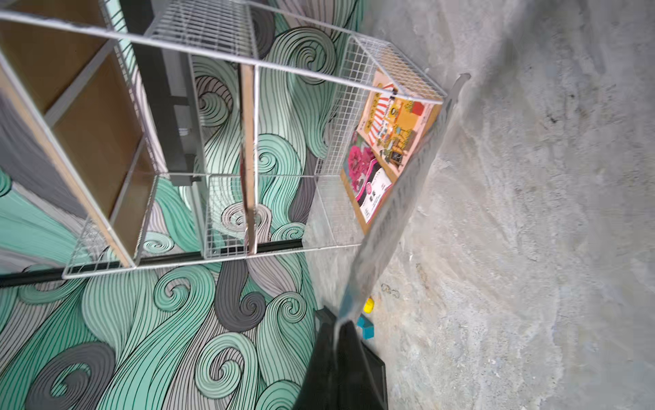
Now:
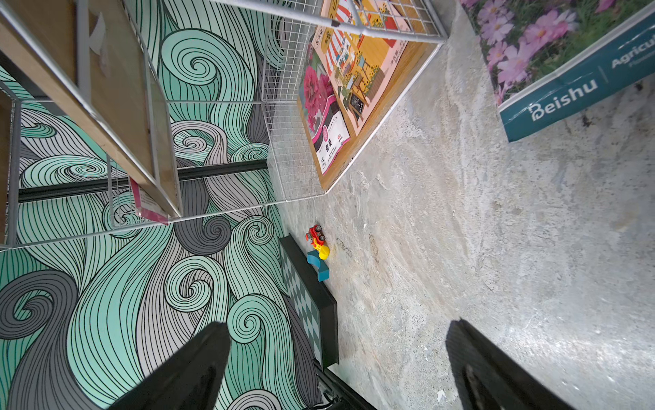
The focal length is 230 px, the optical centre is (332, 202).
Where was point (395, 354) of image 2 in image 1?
[462, 393]
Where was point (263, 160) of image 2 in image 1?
[298, 239]
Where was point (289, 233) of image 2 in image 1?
[323, 305]
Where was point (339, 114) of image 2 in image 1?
[381, 169]
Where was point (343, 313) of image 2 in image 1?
[393, 374]
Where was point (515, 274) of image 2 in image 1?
[549, 237]
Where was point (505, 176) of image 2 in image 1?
[517, 169]
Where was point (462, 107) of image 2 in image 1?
[476, 137]
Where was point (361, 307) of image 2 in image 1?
[415, 352]
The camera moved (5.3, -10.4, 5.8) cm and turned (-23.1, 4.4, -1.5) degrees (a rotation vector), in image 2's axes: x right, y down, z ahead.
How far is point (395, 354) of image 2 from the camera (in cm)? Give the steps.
Same point in image 1: (462, 393)
Lens distortion: small, but non-square pixels can throw off triangulation
Depth by eye: about 33.1 cm
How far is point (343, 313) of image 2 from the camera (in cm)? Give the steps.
Same point in image 1: (393, 374)
Lens distortion: small, but non-square pixels can throw off triangulation
Depth by eye: about 47.5 cm
